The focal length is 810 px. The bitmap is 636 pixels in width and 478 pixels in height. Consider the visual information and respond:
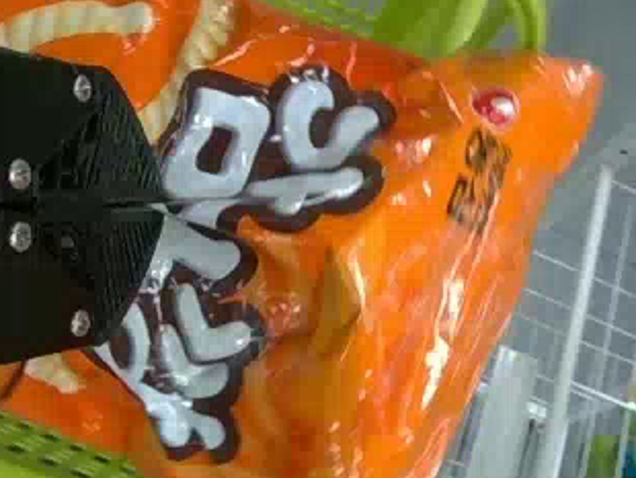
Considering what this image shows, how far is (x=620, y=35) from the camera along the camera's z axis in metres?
1.52

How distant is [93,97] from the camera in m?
0.15

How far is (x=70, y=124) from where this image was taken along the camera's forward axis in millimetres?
141

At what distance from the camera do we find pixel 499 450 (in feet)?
2.51

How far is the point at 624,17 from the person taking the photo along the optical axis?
60.76 inches

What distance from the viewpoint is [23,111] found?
0.13 meters

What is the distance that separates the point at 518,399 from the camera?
0.79 m

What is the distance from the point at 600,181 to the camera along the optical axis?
57.0 cm

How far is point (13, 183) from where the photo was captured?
13.0 cm
